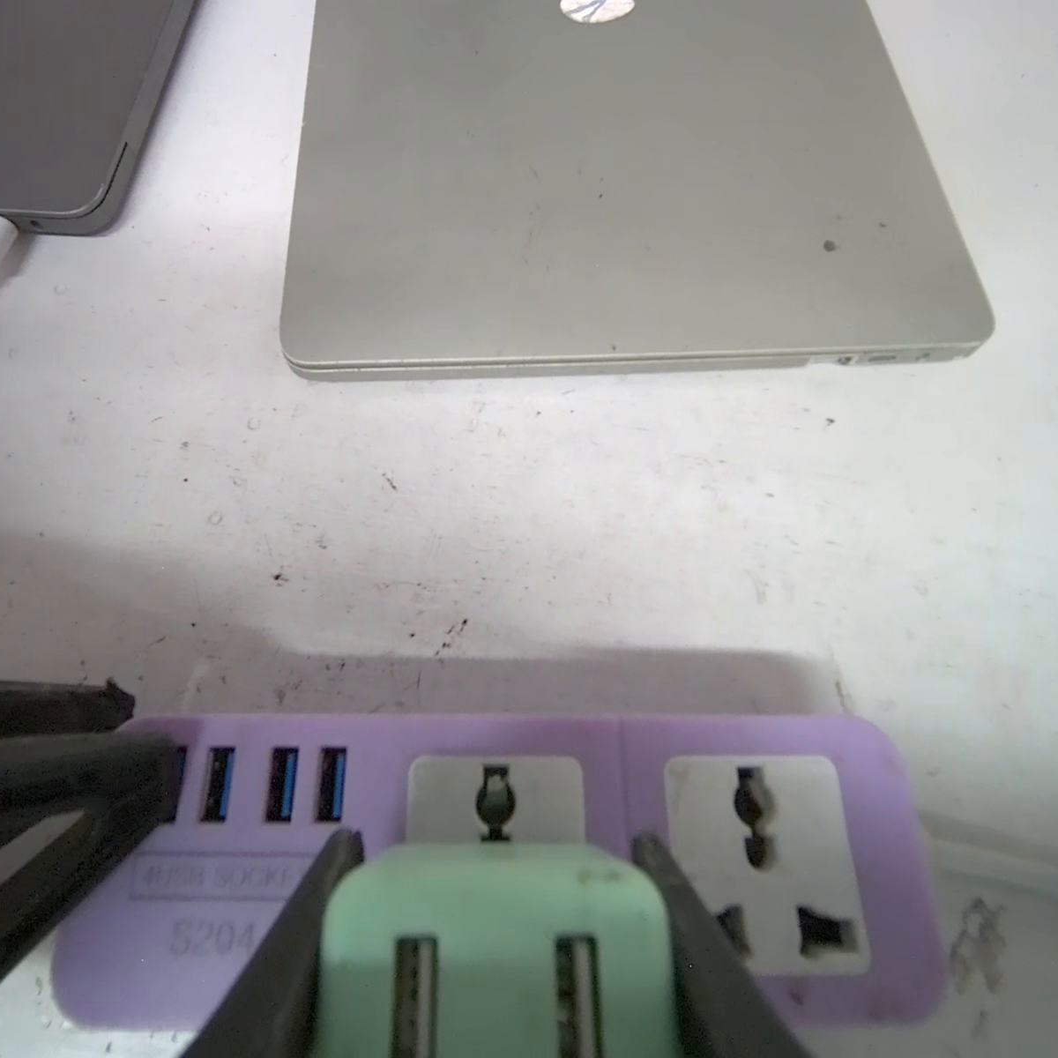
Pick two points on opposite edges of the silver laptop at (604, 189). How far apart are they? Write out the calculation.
Physical size ≈ 21.4 cm
Opposite edges: (296, 189), (940, 189)
Size in the image = 940 - 296 = 644 px
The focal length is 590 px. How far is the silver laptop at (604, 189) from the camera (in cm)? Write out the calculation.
Distance = focal length * physical size / size in the image = 590 * 21.4 / 644 = 19.6 cm
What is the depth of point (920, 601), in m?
0.161
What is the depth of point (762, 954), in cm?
10.5
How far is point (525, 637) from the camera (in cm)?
15.6
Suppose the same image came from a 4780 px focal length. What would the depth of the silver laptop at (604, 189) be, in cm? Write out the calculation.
Distance = focal length * physical size / size in the image = 4780 * 21.4 / 644 = 158.8 cm
